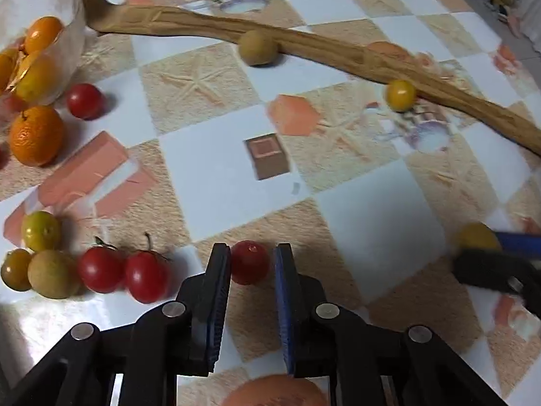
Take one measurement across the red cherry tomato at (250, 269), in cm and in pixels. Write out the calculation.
Actual size ≈ 1.9 cm
Endpoints: (250, 240), (251, 285)
Size in the image = √((251 − 250)² + (285 − 240)²) = 45 px
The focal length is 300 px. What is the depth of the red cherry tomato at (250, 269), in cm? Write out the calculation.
Depth = focal length × actual size ÷ size in the image = 300 × 1.9 ÷ 45 = 12.7 cm
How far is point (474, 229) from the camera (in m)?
0.123
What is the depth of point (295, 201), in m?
0.156
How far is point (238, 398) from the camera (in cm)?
11.3
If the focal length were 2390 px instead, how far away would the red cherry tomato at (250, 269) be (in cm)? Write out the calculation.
Depth = focal length × actual size ÷ size in the image = 2390 × 1.9 ÷ 45 = 100.9 cm
